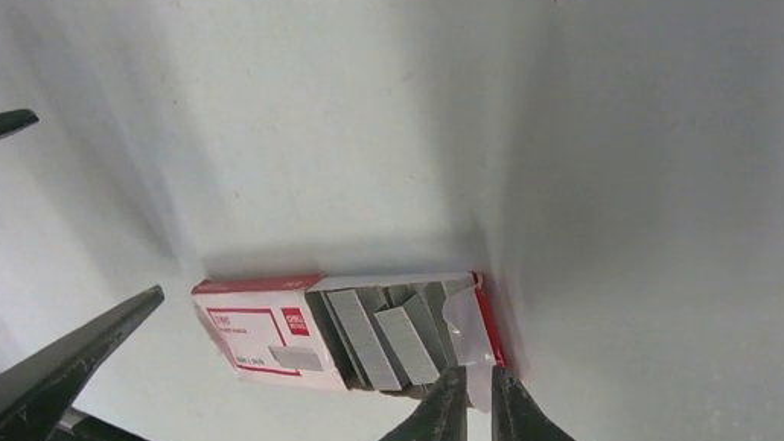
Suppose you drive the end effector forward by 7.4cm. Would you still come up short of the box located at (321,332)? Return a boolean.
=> False
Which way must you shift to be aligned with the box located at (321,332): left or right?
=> Left
